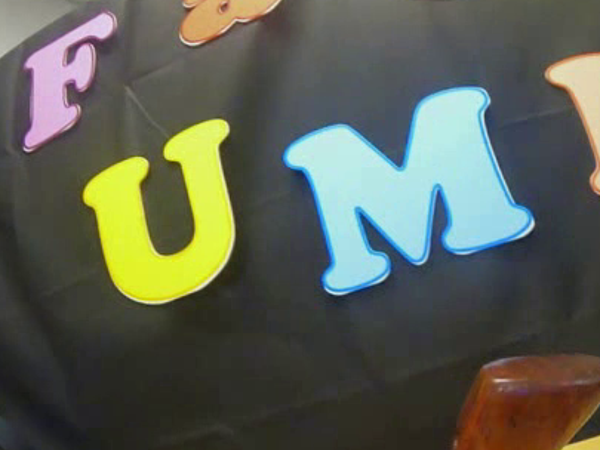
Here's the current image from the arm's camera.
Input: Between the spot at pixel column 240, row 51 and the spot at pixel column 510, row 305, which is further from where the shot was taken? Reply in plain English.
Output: The spot at pixel column 240, row 51.
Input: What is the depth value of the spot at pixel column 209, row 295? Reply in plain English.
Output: Estimated at 0.862 metres.
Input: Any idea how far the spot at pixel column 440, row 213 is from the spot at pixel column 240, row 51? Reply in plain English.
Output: Somewhere around 0.558 metres.
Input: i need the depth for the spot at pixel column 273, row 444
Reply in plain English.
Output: Close to 0.805 metres.
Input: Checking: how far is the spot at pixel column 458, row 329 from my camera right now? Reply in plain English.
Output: It's roughly 0.746 metres from the lens.
